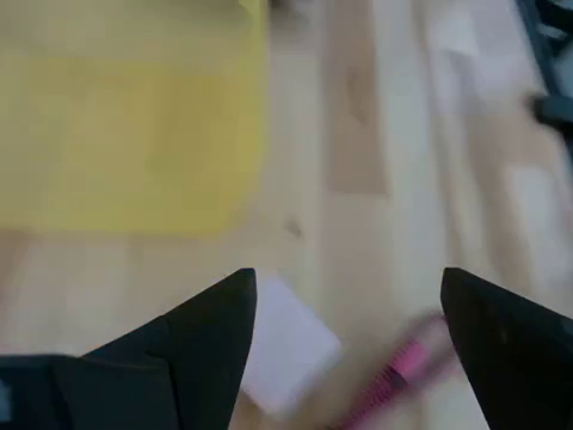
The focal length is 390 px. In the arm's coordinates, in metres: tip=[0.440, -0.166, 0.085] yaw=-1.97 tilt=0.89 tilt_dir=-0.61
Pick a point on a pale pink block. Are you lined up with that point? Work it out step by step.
Pale pink block: pixel (281, 356)
Spot straight below the gripper: (301, 341)
Offset right in the picture: about -0.009 m
Offset up in the picture: about -0.006 m
Picture right, in the arm's axes = (cos(yaw), sin(yaw)) = (cos(-1.97), sin(-1.97)) = (-0.389, -0.921)
Picture up, in the arm's axes = (-sin(yaw), cos(yaw)) = (0.921, -0.389)
Move = offset right * picture right + offset up * picture up = -0.009 * (-0.389, -0.921) + (-0.006) * (0.921, -0.389) = (-0.002, 0.011) m
New position = tip + move = (0.440, -0.166) + (-0.002, 0.011) = (0.438, -0.155) m
Length of the move = sqrt((-0.002)^2 + 0.011^2) = 0.011 m
Lined up (within 0.02 m)? 0.011 < 0.02, so yes
